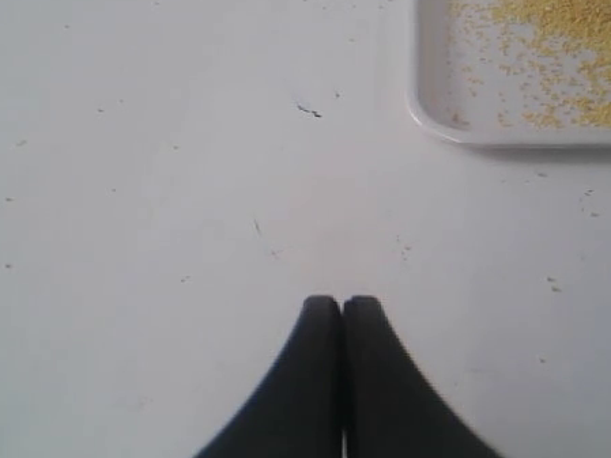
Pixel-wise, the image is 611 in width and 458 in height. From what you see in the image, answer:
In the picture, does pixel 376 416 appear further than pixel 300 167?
No

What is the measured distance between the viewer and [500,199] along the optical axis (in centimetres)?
27.7

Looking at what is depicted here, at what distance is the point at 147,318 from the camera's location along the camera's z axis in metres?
0.264

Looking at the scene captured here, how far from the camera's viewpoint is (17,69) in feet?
1.196

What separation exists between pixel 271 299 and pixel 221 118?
0.346ft

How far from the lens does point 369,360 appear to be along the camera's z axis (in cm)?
9.3

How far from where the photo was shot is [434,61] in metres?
0.327

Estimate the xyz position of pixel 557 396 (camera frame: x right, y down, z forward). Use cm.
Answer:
(8.4, 5.5, 22.8)

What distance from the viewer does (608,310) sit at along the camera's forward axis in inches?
9.54

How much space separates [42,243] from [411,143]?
6.51 inches

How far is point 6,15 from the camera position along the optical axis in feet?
1.304

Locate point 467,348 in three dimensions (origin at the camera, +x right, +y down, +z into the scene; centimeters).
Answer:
(5.7, 4.2, 24.1)

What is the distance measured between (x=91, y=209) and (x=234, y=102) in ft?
0.278

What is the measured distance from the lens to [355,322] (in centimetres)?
10.5

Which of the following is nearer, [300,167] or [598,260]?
[598,260]

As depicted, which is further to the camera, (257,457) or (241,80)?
(241,80)

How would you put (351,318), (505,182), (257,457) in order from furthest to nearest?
(505,182), (351,318), (257,457)

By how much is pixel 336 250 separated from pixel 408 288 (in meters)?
0.033

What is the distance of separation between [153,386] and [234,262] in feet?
0.182

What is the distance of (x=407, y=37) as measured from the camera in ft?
1.106

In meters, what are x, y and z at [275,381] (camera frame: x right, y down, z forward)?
(-0.004, 0.020, 0.090)

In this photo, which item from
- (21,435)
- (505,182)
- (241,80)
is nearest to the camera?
(21,435)

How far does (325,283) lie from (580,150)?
0.414 feet
